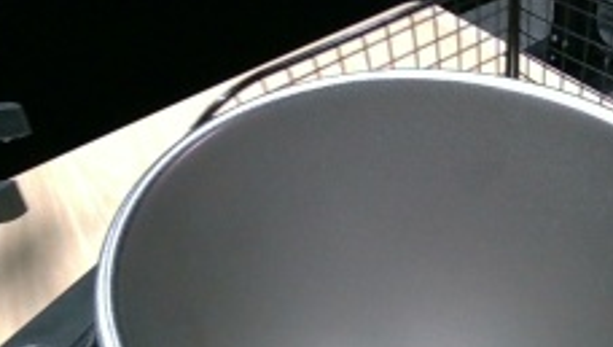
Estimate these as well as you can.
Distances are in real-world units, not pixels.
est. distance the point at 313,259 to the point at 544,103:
4.8 centimetres.
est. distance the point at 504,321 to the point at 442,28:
50.4 centimetres.
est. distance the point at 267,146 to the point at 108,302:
3.8 centimetres.
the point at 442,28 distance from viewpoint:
57.4 centimetres.
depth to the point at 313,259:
10.7 centimetres.
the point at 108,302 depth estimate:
6.2 centimetres.
